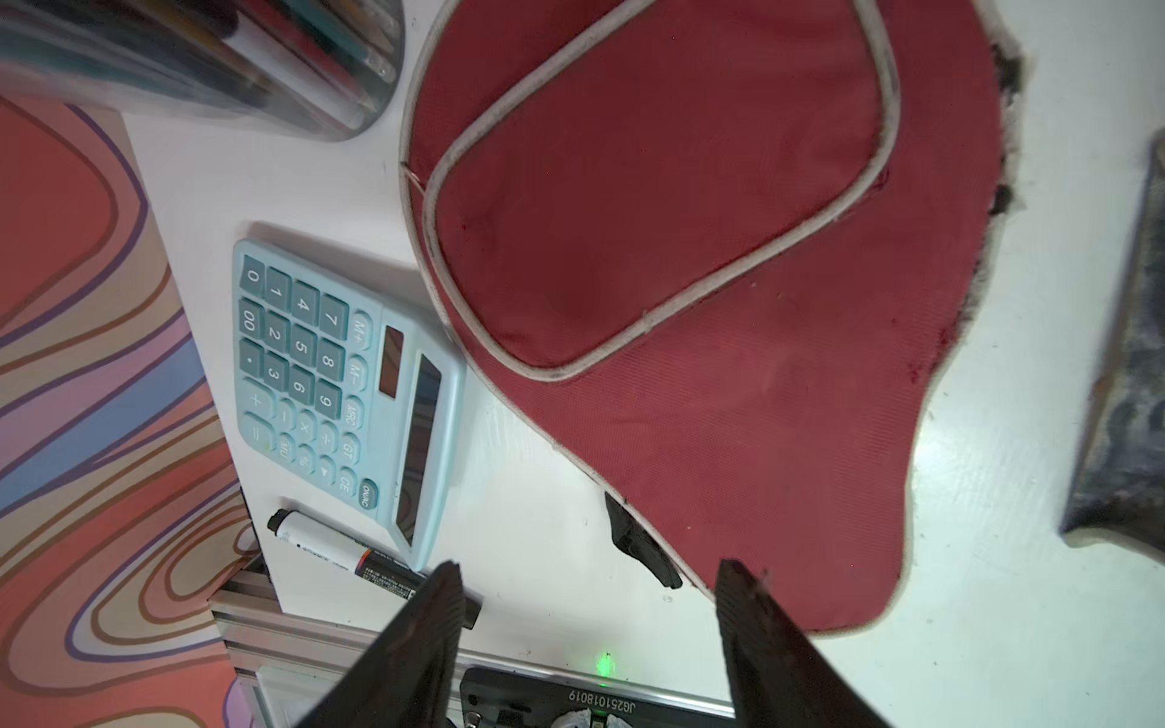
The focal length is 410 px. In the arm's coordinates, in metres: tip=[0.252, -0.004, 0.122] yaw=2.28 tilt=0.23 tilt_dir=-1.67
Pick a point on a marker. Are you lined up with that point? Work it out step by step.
Marker: pixel (340, 549)
Going straight down, the gripper lands at: (620, 402)
Offset right in the image ≈ -0.181 m
Offset up in the image ≈ -0.111 m
Image right, in the arm's axes = (cos(yaw), sin(yaw)) = (cos(2.28), sin(2.28)) = (-0.651, 0.759)
Image up, in the arm's axes = (-sin(yaw), cos(yaw)) = (-0.759, -0.651)
Move = offset right × image right + offset up × image up = -0.181 × (-0.651, 0.759) + (-0.111) × (-0.759, -0.651) = (0.202, -0.065) m
New position = tip + move = (0.252, -0.004) + (0.202, -0.065) = (0.454, -0.069) m
Distance to move = √(0.202² + (-0.065)²) = 0.212 m
Lined up (within 0.02 m)? 0.212 ≥ 0.02, so no
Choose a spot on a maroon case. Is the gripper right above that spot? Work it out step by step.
Maroon case: pixel (724, 252)
Going straight down, the gripper lands at: (620, 402)
Offset right in the image ≈ 0.041 m
Offset up in the image ≈ 0.066 m
Image right, in the arm's axes = (cos(yaw), sin(yaw)) = (cos(2.28), sin(2.28)) = (-0.651, 0.759)
Image up, in the arm's axes = (-sin(yaw), cos(yaw)) = (-0.759, -0.651)
Move = offset right × image right + offset up × image up = 0.041 × (-0.651, 0.759) + 0.066 × (-0.759, -0.651) = (-0.077, -0.012) m
New position = tip + move = (0.252, -0.004) + (-0.077, -0.012) = (0.175, -0.016) m
Distance to move = √((-0.077)² + (-0.012)²) = 0.078 m
Lined up (within 0.02 m)? 0.078 ≥ 0.02, so no
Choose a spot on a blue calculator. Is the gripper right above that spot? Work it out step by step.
Blue calculator: pixel (340, 390)
Going straight down, the gripper lands at: (620, 402)
Offset right in the image ≈ -0.141 m
Offset up in the image ≈ 0.003 m
Image right, in the arm's axes = (cos(yaw), sin(yaw)) = (cos(2.28), sin(2.28)) = (-0.651, 0.759)
Image up, in the arm's axes = (-sin(yaw), cos(yaw)) = (-0.759, -0.651)
Move = offset right × image right + offset up × image up = -0.141 × (-0.651, 0.759) + 0.003 × (-0.759, -0.651) = (0.090, -0.109) m
New position = tip + move = (0.252, -0.004) + (0.090, -0.109) = (0.342, -0.113) m
Distance to move = √(0.090² + (-0.109)²) = 0.141 m
Lined up (within 0.02 m)? 0.141 ≥ 0.02, so no
